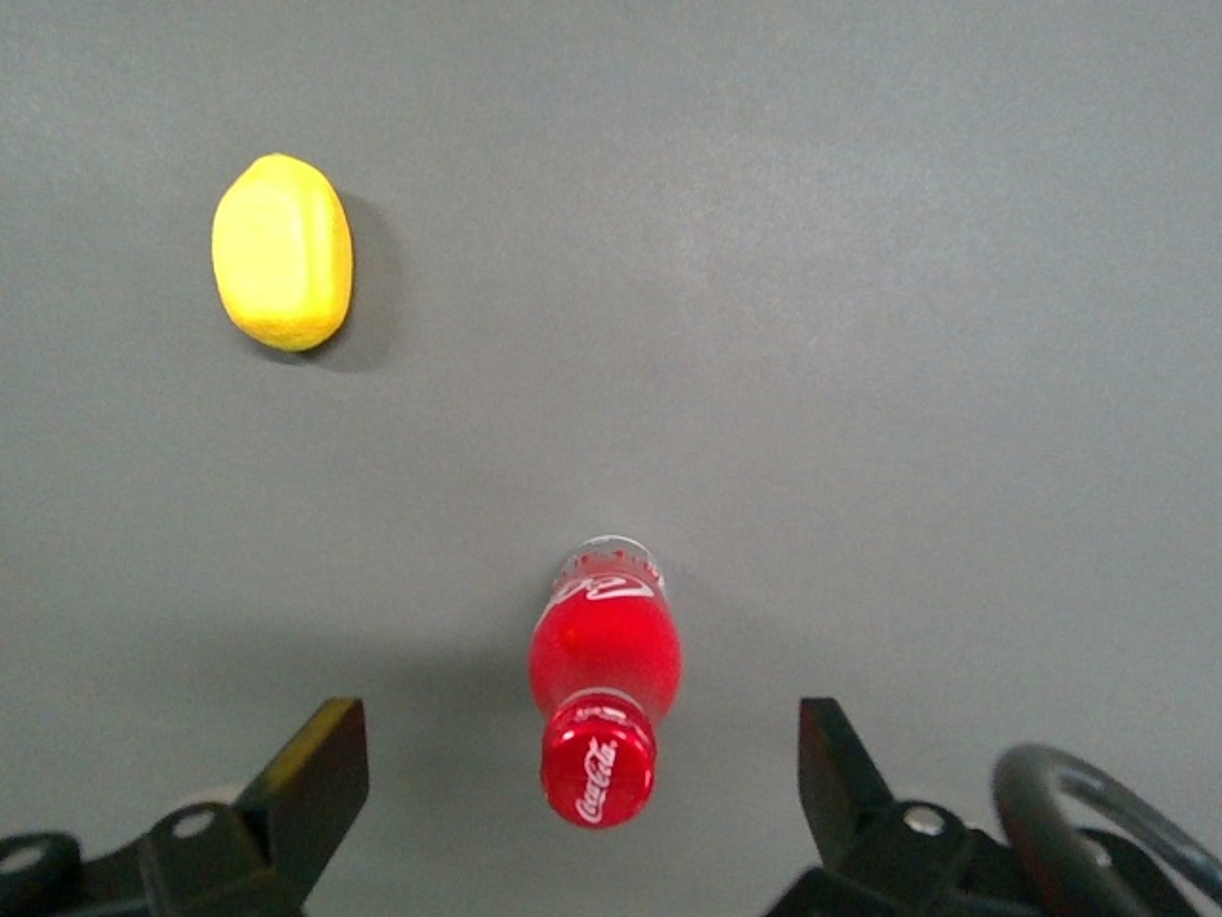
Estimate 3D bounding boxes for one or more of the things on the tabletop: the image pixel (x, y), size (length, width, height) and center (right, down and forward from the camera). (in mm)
- red Coca-Cola bottle: [606, 663], [44, 37, 186], [-2, 58, 255] mm
- yellow lemon: [283, 256], [78, 51, 41], [-136, -86, 318] mm

